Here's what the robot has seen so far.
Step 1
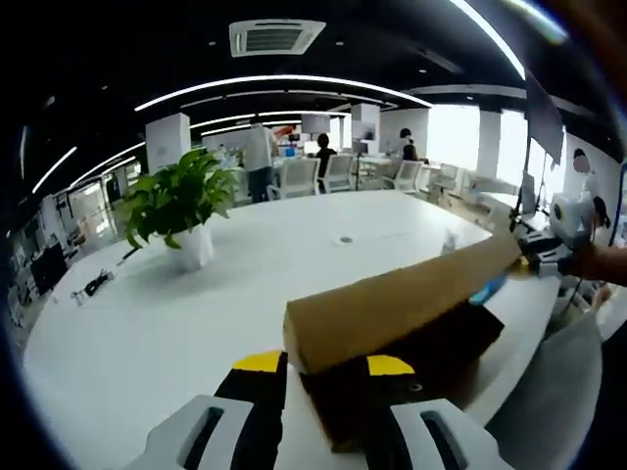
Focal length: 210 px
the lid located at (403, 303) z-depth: 0.11 m
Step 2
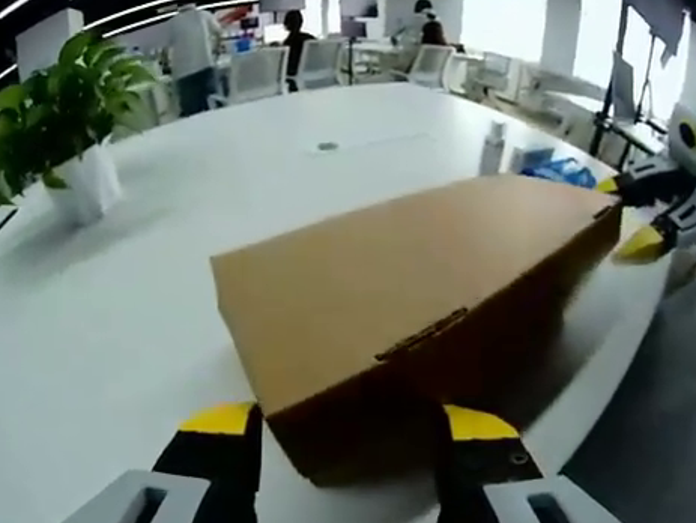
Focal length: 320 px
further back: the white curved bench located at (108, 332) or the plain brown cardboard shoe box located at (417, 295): the white curved bench
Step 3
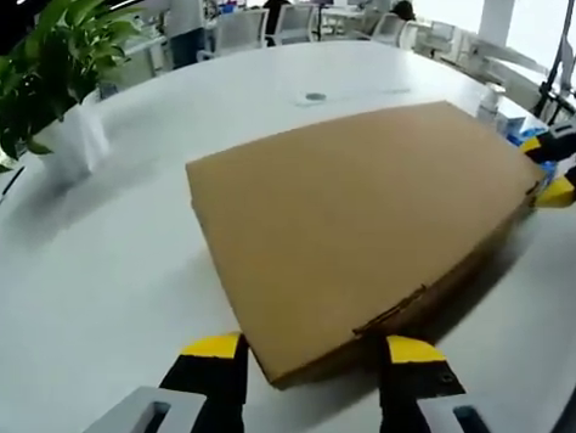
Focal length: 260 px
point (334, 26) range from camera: 3.09 m
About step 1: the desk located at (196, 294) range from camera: 0.43 m
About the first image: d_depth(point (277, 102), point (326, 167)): 2.35 m
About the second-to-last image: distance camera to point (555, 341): 0.26 m
